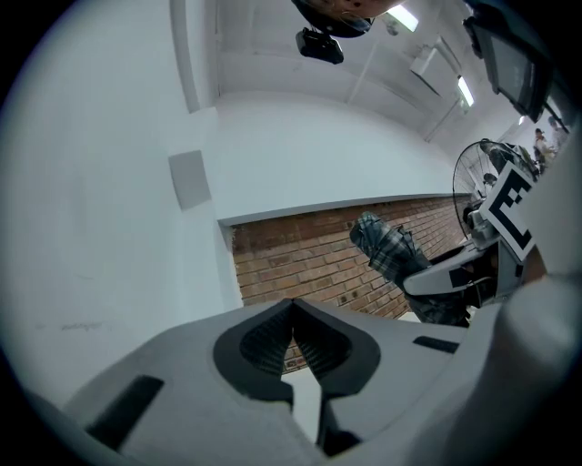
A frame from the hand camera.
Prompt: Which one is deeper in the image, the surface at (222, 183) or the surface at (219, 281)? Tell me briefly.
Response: The surface at (222, 183) lies farther out.

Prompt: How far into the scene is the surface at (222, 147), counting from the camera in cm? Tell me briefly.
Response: The camera is 72.1cm from the surface at (222, 147).

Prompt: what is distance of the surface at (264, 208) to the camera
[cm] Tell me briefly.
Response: Close to 63.1cm.

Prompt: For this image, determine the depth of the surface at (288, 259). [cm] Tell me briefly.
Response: That's 72.2cm.

